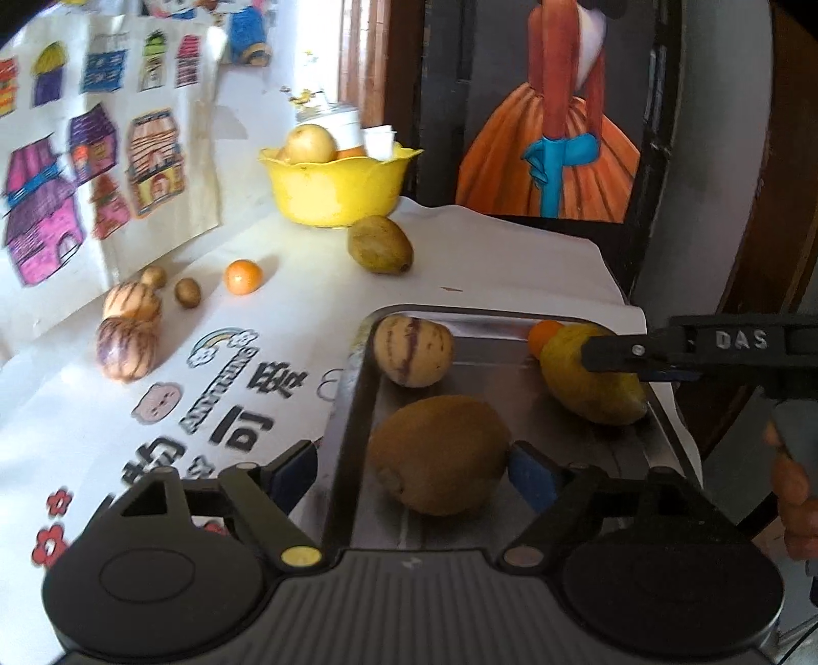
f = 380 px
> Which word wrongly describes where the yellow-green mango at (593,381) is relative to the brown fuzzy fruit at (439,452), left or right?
left
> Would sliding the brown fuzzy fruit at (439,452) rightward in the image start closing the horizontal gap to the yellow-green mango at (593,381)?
yes
